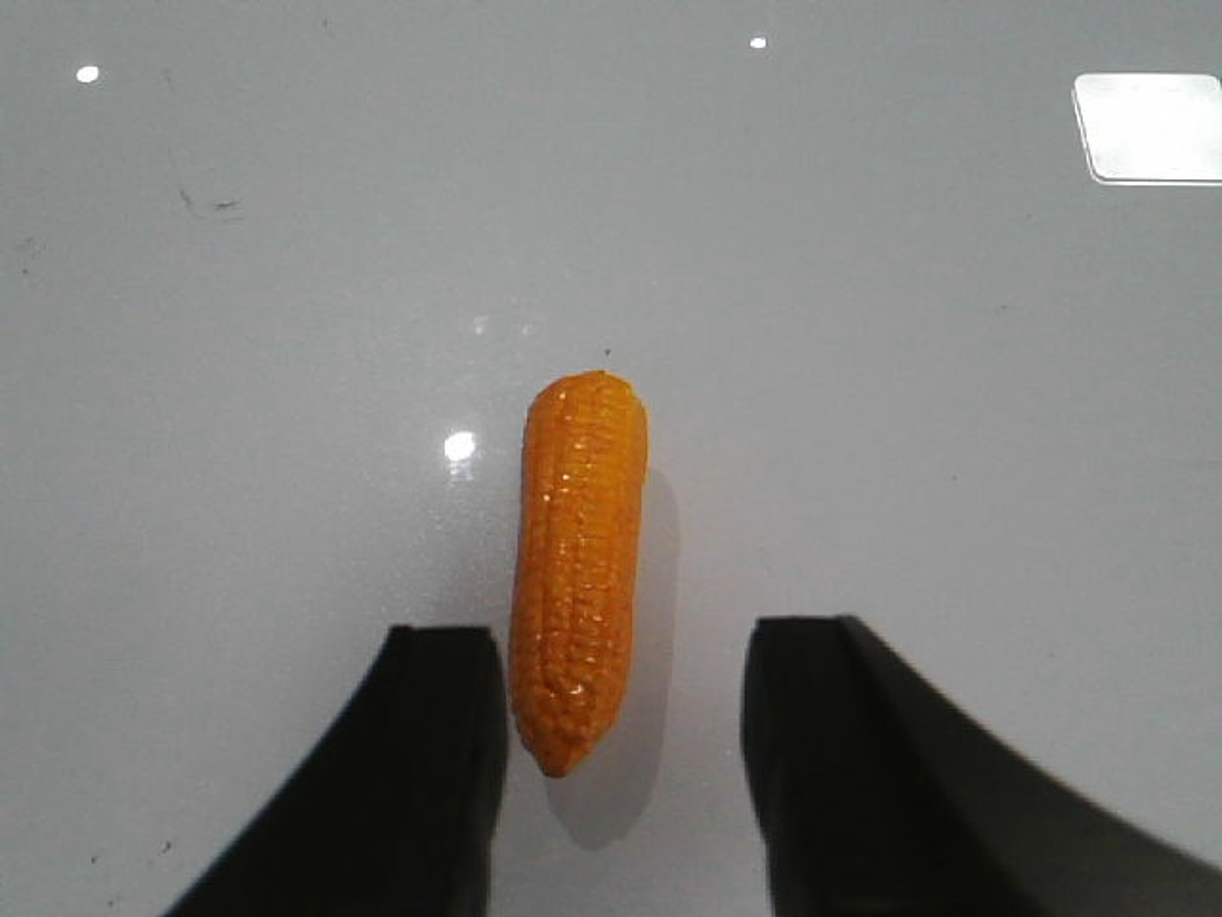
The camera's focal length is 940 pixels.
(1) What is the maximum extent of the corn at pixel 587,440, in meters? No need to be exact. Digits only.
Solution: 0.13
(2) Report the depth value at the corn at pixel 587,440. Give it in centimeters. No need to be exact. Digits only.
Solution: 32
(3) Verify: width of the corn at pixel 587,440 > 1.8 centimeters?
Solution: yep
